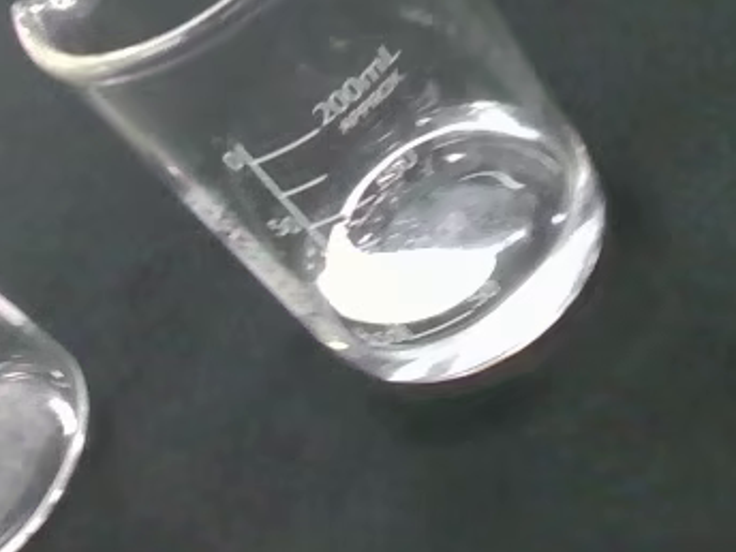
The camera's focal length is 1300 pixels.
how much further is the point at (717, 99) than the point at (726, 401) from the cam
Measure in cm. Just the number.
3.7
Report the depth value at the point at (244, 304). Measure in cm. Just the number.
28.6
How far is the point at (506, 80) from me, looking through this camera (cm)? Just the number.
21.4
